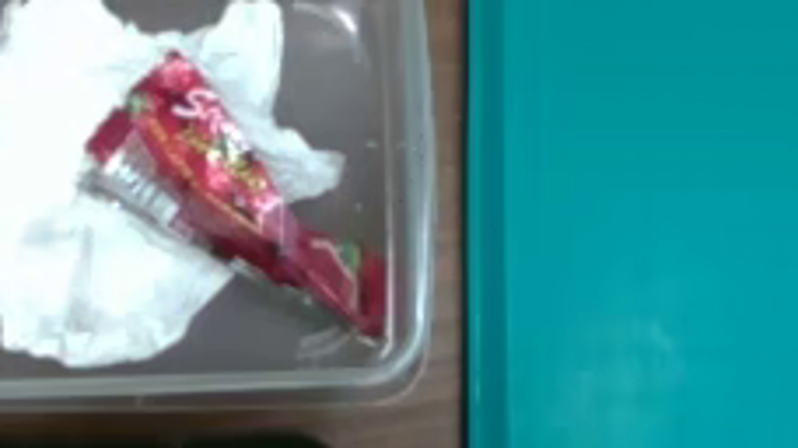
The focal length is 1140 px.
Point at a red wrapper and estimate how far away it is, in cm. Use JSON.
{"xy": [183, 173], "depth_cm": 42.7}
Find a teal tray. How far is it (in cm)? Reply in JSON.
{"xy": [789, 365], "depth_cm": 45.4}
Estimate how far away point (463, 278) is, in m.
0.47
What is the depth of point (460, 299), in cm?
46.4
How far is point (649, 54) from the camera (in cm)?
48.5
